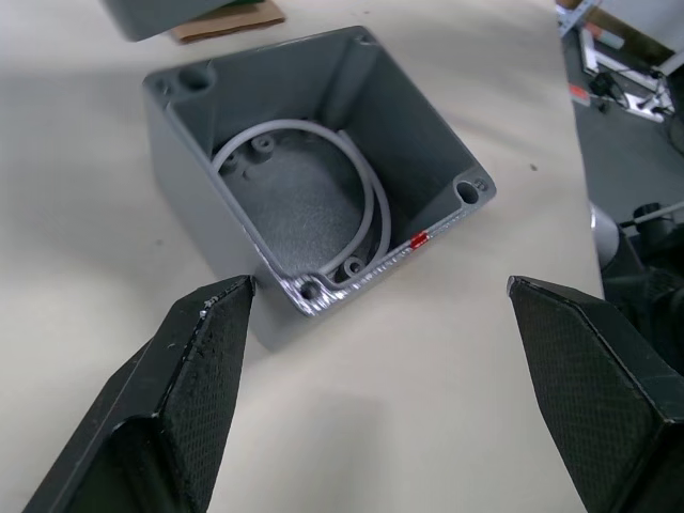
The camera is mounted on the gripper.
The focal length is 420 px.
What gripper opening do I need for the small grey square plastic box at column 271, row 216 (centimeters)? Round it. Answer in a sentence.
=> The small grey square plastic box at column 271, row 216 has a width of 8 centimeters.
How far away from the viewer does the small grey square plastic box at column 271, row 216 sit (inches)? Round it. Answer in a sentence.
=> Looking through the camera, the small grey square plastic box at column 271, row 216 is about 6 inches away.
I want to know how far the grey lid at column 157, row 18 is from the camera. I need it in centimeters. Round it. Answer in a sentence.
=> The grey lid at column 157, row 18 sits 10 centimeters from the camera.
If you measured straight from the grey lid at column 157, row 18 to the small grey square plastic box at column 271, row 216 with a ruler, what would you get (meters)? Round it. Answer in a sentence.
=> Measured point to point, the grey lid at column 157, row 18 and the small grey square plastic box at column 271, row 216 are 0.06 meters apart.
